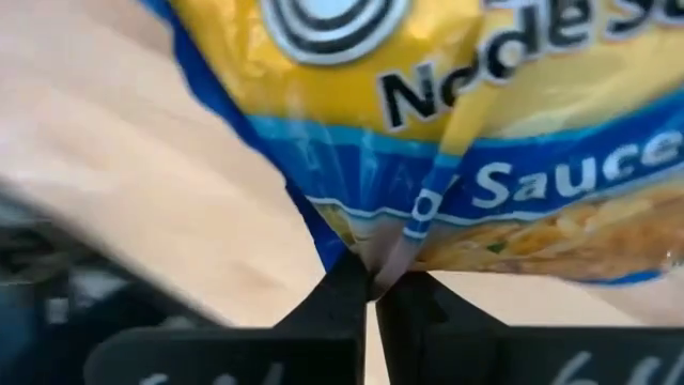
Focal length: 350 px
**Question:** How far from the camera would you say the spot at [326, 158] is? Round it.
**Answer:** 8 centimetres.

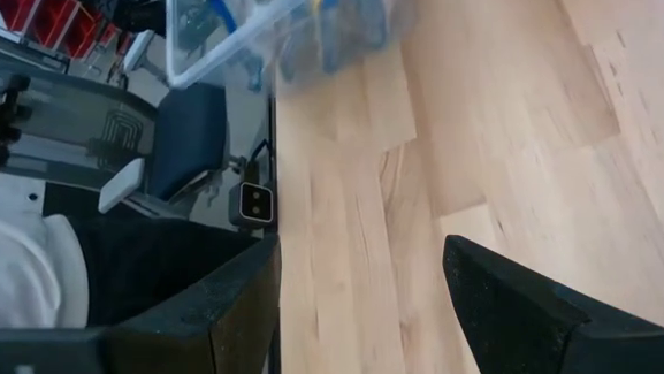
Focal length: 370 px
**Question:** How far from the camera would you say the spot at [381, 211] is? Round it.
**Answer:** 35 centimetres.

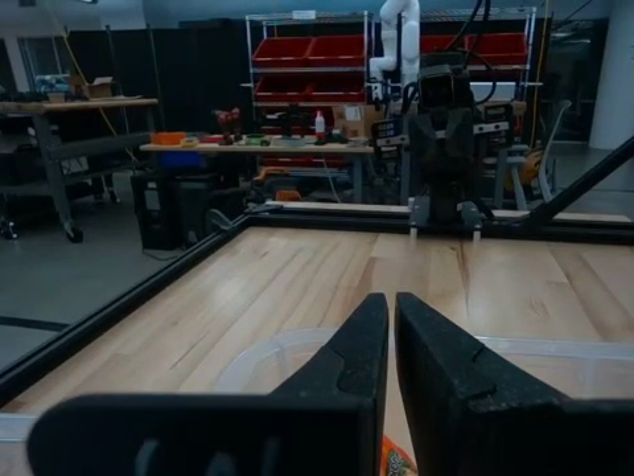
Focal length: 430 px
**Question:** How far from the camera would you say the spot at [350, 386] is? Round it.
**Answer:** 6 centimetres.

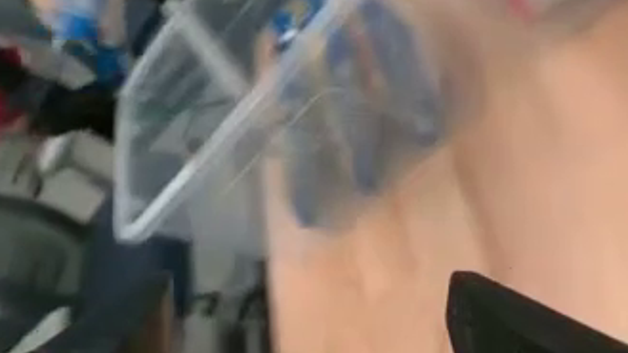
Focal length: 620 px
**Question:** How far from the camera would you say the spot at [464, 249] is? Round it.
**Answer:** 39 centimetres.

